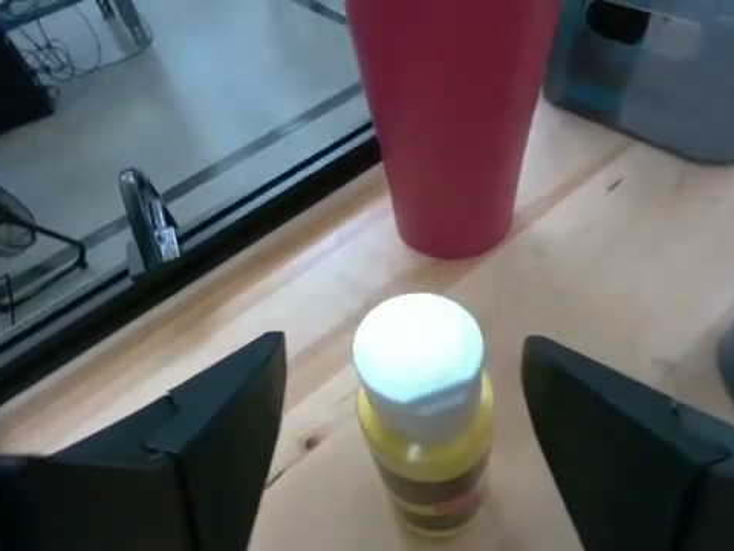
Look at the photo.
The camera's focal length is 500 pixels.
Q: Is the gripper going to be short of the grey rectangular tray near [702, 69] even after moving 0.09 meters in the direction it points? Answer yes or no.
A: Yes
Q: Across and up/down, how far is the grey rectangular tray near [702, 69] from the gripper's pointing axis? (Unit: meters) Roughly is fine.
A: Right 0.14 meters, then up 0.07 meters
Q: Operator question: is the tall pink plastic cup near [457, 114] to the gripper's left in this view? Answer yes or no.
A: No
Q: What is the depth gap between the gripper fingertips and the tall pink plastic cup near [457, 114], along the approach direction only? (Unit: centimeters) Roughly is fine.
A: 9 centimeters
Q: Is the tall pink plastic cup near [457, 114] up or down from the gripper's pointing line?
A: Up
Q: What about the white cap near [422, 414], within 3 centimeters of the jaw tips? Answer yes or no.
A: Yes
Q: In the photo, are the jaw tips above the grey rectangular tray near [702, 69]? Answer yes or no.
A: No
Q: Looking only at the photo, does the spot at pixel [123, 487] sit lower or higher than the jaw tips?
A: Lower
